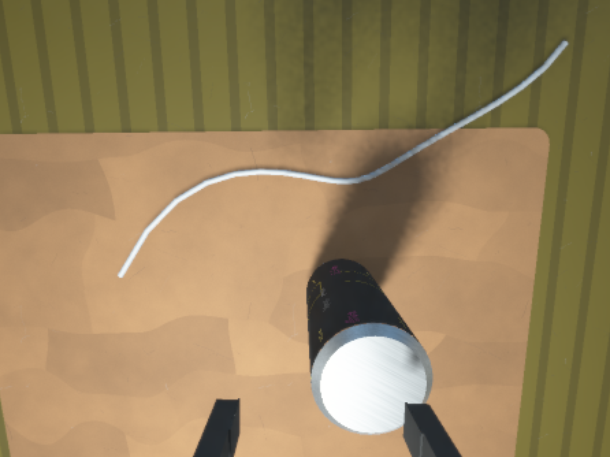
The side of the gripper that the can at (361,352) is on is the right.
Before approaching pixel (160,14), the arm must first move 0.10 m left and 0.20 m up.
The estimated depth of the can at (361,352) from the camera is 0.16 m.
